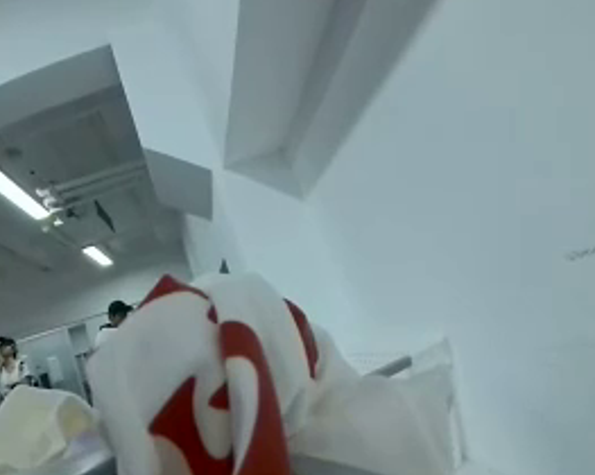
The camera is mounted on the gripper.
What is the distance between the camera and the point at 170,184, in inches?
39.6in, roughly.
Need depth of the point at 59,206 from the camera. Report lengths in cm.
Roughly 282.8cm.
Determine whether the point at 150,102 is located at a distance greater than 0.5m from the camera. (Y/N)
Y
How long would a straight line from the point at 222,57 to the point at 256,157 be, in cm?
Roughly 34.2cm in a straight line.
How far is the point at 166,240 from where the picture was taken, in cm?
It's 433.8cm away.
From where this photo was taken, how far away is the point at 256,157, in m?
That's 0.883m.
